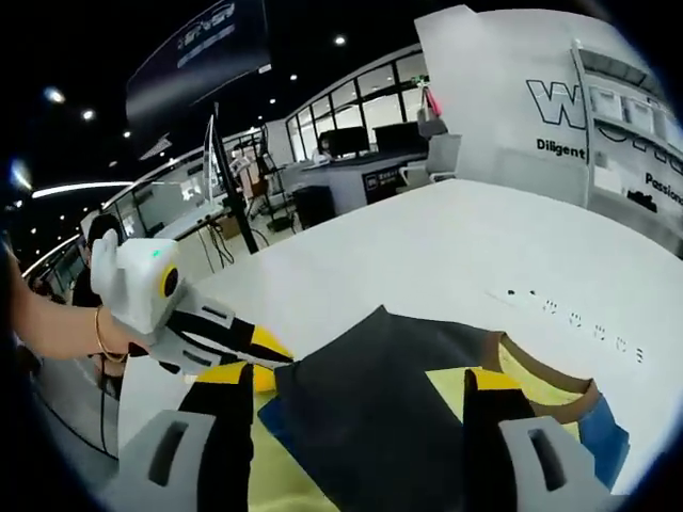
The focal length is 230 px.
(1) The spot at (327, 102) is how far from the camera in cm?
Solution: 400
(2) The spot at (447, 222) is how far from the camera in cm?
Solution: 47
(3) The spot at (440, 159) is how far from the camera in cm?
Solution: 178
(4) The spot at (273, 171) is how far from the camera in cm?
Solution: 295
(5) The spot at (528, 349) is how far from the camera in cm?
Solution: 17
